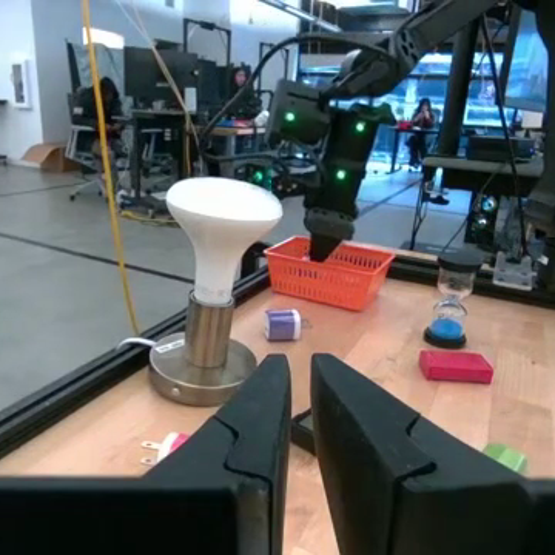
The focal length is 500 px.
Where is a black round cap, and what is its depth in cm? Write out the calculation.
Pixel: (464, 261)
Edge pixels: (438, 260), (483, 260)
Size in pixels = 483 - 438 = 45 px
Actual size: about 4.6 cm
Distance from the camera = focal length * actual size / size in pixels = 500 * 4.6 / 45 = 51.1 cm
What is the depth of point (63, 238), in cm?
362.0
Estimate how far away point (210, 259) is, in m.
0.406
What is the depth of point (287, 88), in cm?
56.7
